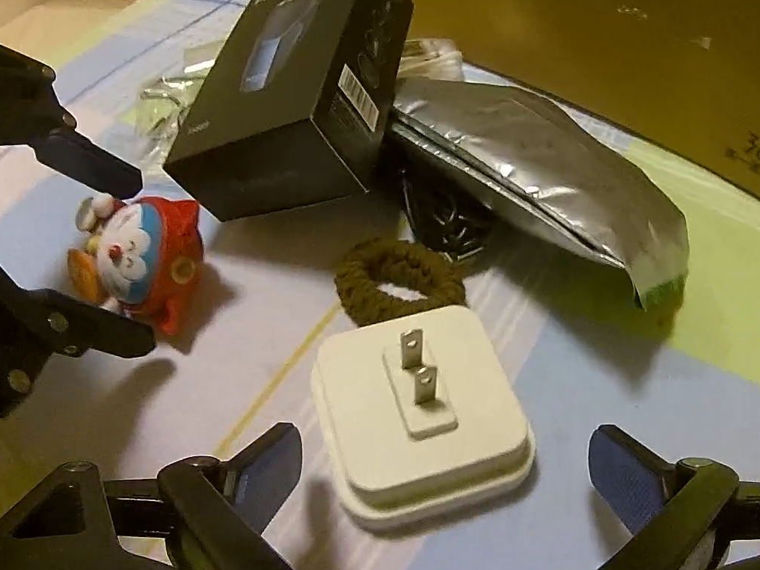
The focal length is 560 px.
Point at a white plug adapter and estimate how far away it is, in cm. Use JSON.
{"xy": [427, 431], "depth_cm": 15.5}
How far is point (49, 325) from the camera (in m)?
0.139
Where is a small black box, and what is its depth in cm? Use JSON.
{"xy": [286, 124], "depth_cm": 17.9}
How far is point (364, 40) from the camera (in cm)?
20.9
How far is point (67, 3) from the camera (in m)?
1.158
